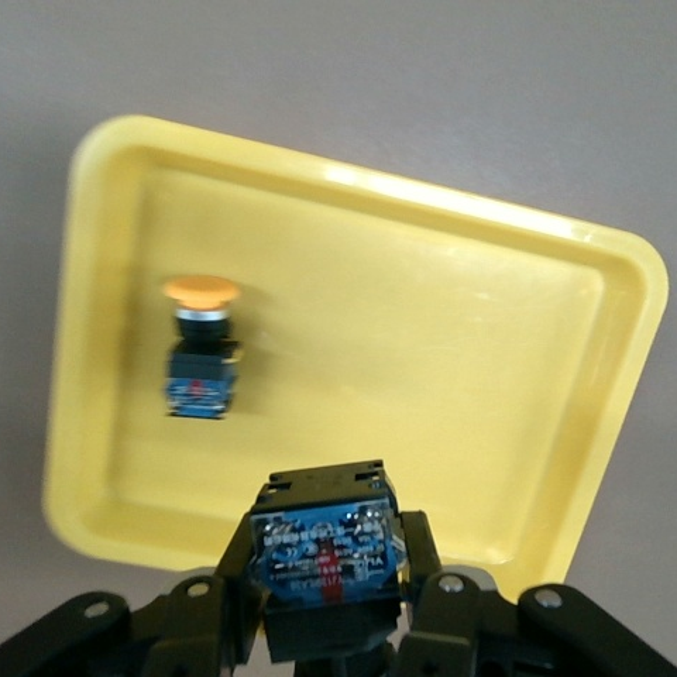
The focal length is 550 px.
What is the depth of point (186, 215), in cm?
31.4
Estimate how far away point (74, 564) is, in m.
0.36
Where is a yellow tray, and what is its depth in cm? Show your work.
Pixel: (457, 337)
Edge pixels: (59, 322), (612, 451)
Apparent size = √((612 - 59)² + (451 - 322)²) = 568 px
Real size ≈ 33.4 cm
Distance = focal length · real size / apparent size = 550 · 33.4 / 568 = 32.3 cm
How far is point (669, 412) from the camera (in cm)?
35.9
